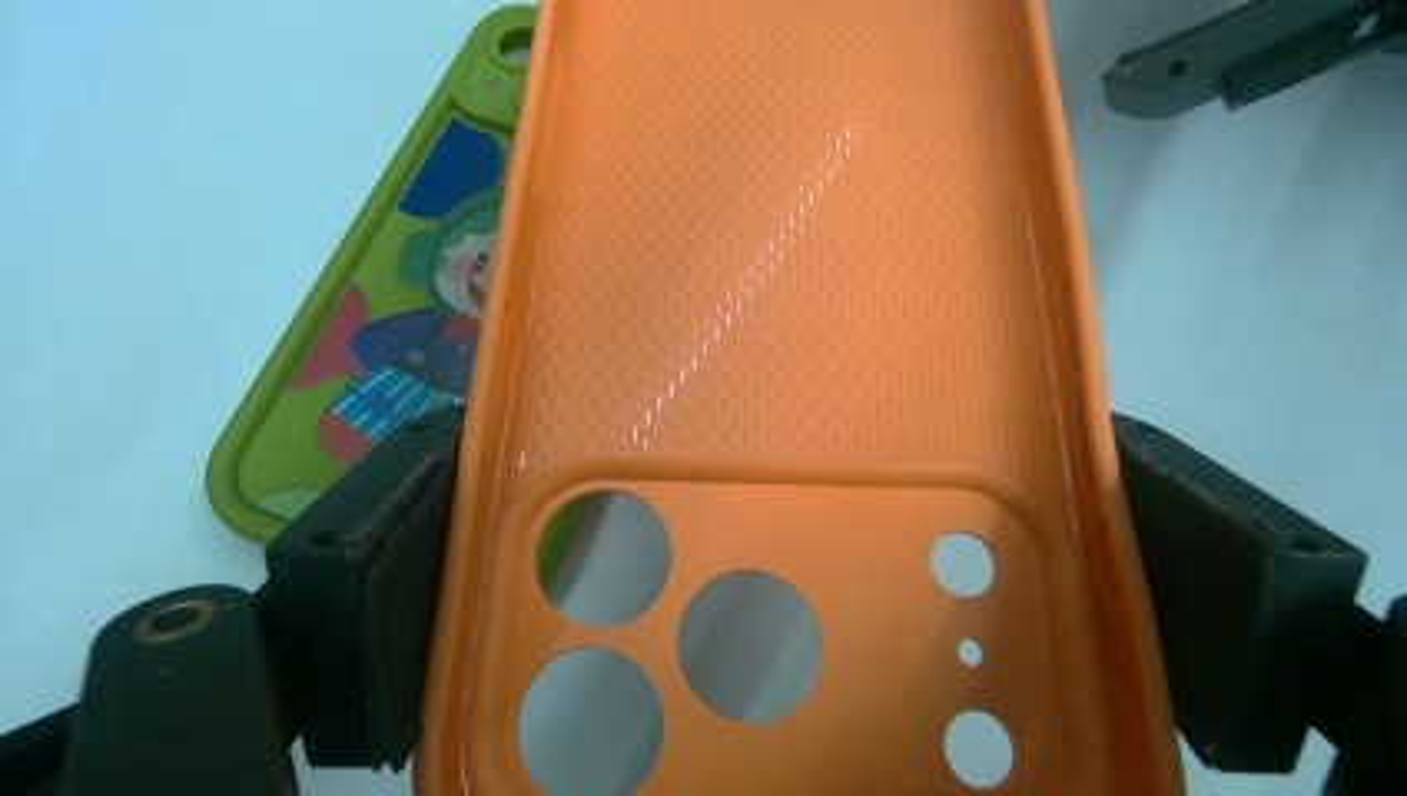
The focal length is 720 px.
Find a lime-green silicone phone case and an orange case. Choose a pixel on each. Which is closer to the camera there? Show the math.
Lime-green silicone phone case: pixel (370, 366), depth ≈ 15.9 cm
Orange case: pixel (788, 356), depth ≈ 8.8 cm
Compare the depths: 8.8 < 15.9
Closer to the camera: orange case
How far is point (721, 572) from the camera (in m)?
0.080
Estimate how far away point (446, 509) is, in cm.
7.5
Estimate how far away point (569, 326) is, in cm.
9.0
